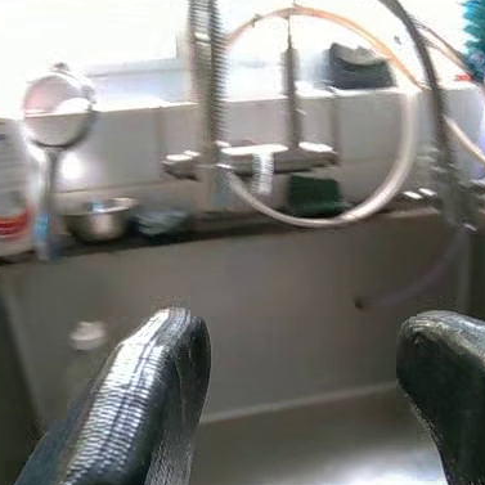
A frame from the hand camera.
Operator: Tell me how wide the smaller steel bowl is. In m, please. Leave out the unit.
Robot: 0.063
